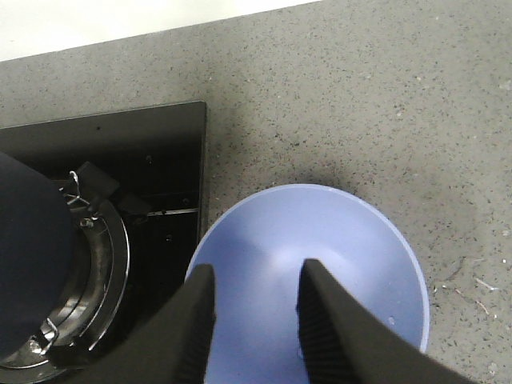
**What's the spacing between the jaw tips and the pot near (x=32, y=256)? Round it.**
The gap is 20 cm.

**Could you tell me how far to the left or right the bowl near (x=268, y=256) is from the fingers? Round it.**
Looks like 1 cm right.

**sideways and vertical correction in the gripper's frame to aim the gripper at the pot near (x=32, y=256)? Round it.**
You'd move 14 cm left and 6 cm down.

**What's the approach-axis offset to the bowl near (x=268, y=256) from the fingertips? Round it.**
Roughly 17 cm.

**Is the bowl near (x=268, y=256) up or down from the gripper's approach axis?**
It's down.

